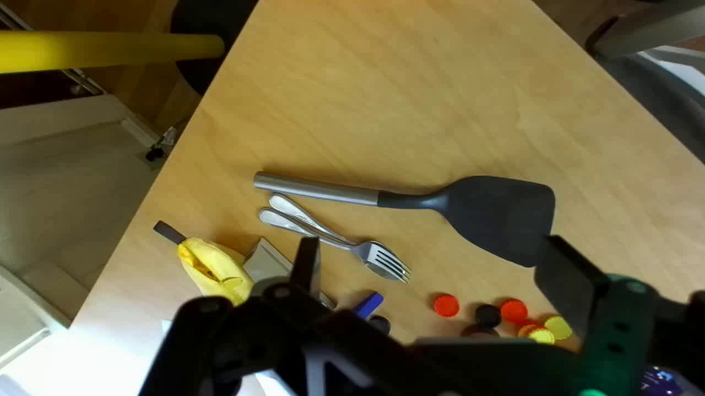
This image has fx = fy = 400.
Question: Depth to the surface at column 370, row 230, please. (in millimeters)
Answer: 489 millimeters

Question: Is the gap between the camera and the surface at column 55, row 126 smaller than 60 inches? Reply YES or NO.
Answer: YES

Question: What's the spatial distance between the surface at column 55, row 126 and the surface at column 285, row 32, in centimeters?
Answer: 104.5 centimeters

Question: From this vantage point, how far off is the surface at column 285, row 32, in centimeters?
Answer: 42.8 centimeters

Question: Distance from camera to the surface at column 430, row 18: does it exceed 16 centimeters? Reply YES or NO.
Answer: YES

